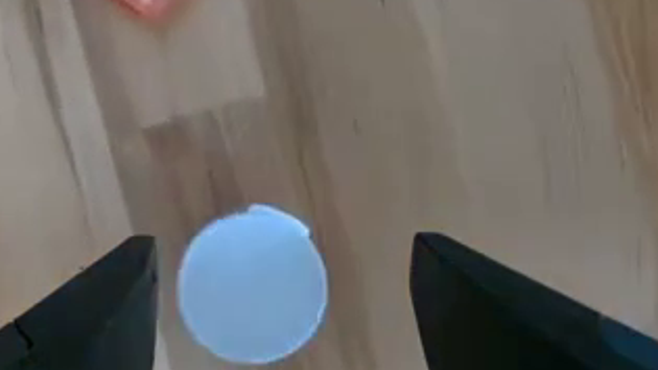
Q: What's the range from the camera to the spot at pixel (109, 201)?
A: About 17.3 centimeters
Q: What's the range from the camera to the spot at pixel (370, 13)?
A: About 18.2 centimeters
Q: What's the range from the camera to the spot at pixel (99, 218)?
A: About 17.3 centimeters
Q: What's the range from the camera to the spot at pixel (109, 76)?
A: About 17.2 centimeters
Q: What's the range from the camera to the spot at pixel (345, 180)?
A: About 18.2 centimeters
